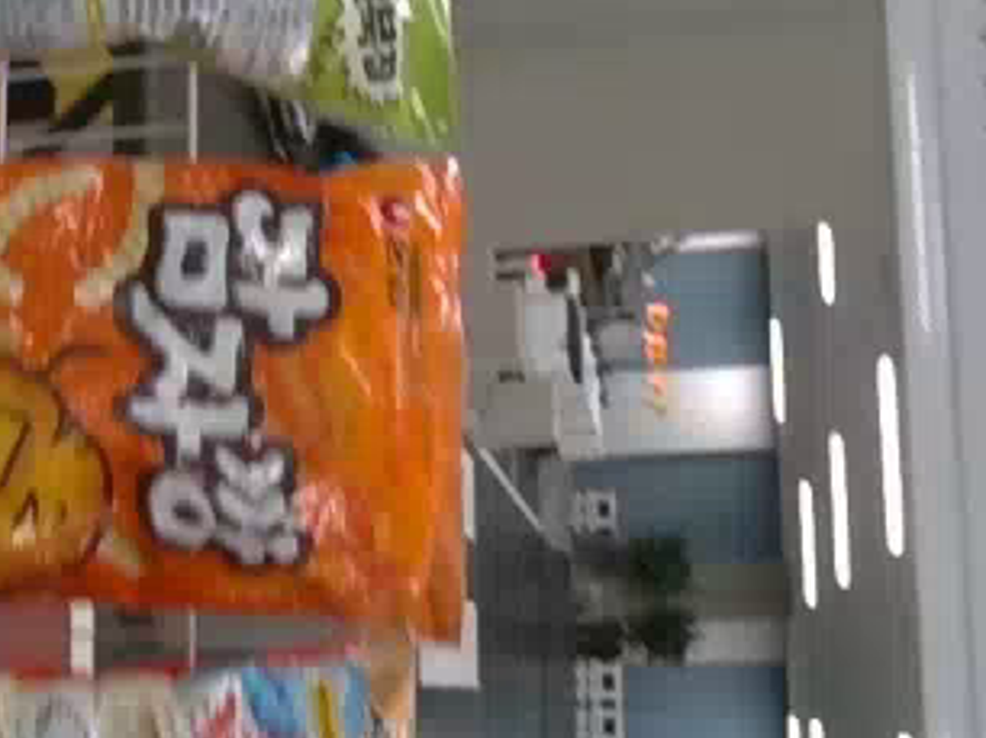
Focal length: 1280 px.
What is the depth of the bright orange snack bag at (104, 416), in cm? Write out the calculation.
Physical span ≈ 13.8 cm
Opposite edges: (102, 597), (107, 159)
Span in the image = √((107 - 102)² + (597 - 159)²) = 438 px
Distance from the camera = focal length · physical span / span in the image = 1280 · 13.8 / 438 = 40.3 cm
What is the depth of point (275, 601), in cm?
39.4
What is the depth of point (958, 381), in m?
0.406
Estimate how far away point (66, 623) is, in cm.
38.9
